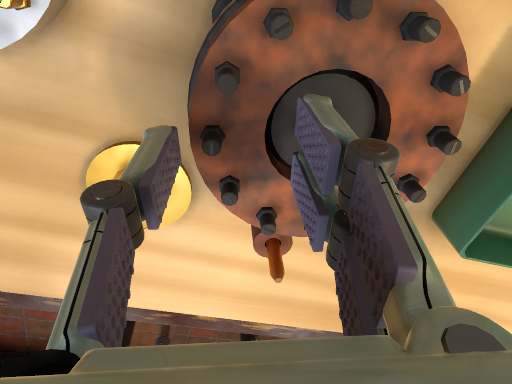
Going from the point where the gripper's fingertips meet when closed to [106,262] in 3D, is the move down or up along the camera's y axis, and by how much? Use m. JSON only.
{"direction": "down", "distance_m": 0.028}

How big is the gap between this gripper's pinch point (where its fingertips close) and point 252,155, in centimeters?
2.7

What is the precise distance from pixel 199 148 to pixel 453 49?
0.384ft

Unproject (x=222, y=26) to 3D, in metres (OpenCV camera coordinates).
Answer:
(-0.015, -0.073, 0.140)

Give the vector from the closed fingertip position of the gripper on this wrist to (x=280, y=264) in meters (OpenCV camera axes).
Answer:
(0.021, 0.053, 0.052)

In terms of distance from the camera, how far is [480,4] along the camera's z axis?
0.586 ft

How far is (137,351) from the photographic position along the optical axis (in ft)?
0.142

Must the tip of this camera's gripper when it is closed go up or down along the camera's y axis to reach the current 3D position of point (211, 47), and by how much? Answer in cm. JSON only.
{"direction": "up", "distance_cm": 4.6}

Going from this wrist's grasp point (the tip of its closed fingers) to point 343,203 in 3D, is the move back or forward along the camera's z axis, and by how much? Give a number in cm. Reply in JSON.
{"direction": "back", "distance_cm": 3.2}

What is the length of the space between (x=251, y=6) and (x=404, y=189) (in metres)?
0.113

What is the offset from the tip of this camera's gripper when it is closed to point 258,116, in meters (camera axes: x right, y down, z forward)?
(0.009, -0.022, 0.015)

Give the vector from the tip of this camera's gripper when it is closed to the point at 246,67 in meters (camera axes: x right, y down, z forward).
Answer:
(0.004, -0.040, 0.002)

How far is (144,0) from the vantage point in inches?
6.59

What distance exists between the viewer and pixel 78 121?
0.660ft

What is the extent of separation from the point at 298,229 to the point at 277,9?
0.112 metres

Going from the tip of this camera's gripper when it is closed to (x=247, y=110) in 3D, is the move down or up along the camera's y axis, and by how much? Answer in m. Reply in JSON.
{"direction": "up", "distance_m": 0.024}

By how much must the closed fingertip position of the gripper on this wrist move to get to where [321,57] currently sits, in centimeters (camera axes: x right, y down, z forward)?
(3.4, -4.4, 0.2)

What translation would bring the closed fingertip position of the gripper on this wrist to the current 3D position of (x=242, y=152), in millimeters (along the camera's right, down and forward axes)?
(1, -7, 24)

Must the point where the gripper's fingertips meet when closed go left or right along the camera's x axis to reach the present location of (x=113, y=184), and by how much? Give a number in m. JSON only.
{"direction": "left", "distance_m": 0.035}

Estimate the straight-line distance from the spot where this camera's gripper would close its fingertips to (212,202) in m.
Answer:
0.118
